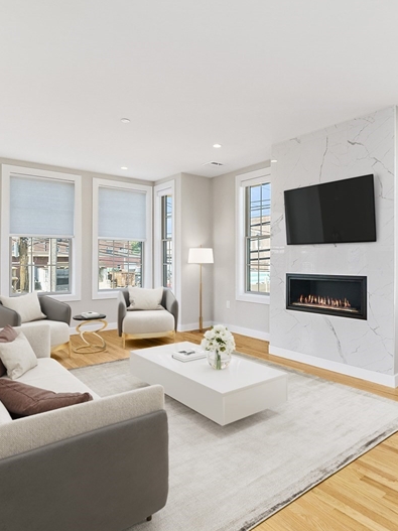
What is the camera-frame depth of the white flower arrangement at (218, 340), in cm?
319.1
